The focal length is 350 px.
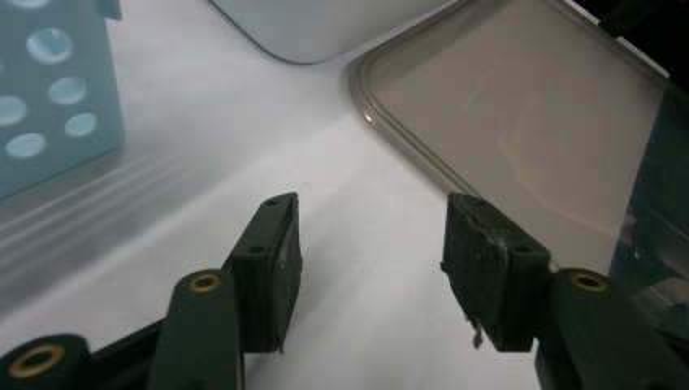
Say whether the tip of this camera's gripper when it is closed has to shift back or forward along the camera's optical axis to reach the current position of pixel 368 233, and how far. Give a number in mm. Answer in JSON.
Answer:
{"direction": "forward", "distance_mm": 40}

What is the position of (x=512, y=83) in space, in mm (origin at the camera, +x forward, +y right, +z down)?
(255, 122, -81)

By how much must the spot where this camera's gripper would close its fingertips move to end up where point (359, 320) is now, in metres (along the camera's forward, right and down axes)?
(0.020, -0.004, 0.040)

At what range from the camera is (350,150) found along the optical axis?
0.567ft

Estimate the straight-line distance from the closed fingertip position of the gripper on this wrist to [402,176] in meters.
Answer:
0.07

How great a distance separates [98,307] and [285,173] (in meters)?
0.08

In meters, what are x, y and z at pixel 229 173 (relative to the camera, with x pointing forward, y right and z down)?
(0.145, -0.047, -0.009)

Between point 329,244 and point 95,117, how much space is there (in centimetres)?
9.2

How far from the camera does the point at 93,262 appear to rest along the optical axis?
0.11 m

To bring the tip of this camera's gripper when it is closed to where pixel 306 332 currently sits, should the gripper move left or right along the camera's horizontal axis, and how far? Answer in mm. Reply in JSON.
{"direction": "left", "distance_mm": 23}

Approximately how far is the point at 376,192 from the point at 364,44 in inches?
4.06

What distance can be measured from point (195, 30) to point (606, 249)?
0.829 ft

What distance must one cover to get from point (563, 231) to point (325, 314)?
146mm

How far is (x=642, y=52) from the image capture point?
0.36 m

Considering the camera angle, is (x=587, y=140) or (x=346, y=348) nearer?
(x=346, y=348)

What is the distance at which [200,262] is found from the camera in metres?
0.12

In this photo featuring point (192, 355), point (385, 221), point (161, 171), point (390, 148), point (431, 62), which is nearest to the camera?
point (192, 355)

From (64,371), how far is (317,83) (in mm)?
164

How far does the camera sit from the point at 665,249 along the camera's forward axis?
0.22m

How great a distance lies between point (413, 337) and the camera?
0.14 metres

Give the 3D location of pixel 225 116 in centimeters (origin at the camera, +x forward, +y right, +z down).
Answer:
(15.7, -5.3, -3.5)

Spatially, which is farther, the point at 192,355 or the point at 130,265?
the point at 130,265

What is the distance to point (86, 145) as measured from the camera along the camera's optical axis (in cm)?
11.8

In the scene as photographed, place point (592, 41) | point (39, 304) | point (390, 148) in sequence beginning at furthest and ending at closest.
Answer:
point (592, 41)
point (390, 148)
point (39, 304)

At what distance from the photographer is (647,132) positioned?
287 mm

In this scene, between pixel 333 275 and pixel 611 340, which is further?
pixel 333 275

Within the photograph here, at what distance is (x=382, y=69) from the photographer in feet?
0.68
